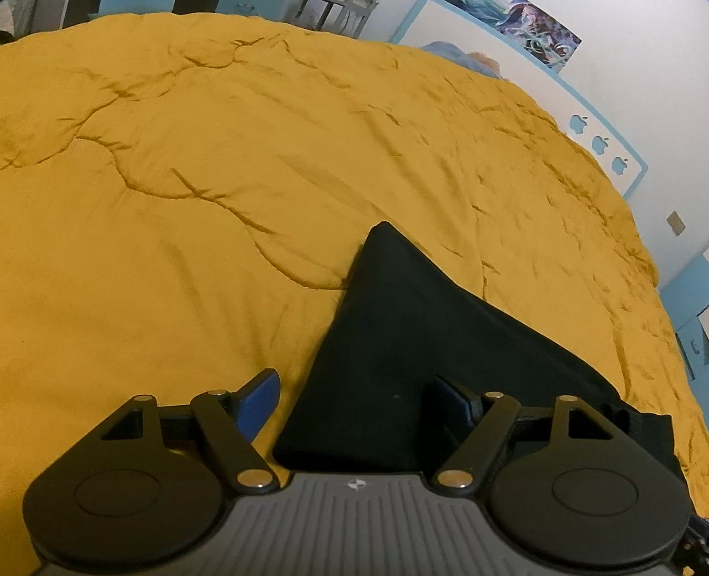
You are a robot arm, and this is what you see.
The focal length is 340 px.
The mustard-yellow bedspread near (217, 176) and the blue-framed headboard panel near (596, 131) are 201.2 cm apart.
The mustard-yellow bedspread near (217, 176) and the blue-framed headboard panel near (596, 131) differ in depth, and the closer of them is the mustard-yellow bedspread.
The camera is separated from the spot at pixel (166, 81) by 24.5 cm.
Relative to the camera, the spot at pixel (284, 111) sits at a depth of 30.9 cm.
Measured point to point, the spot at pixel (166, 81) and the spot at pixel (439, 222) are 29.8 cm apart.
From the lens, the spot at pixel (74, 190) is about 14.0 cm away.
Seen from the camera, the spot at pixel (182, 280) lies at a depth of 15.5 cm.
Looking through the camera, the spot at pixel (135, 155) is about 17.9 cm away.
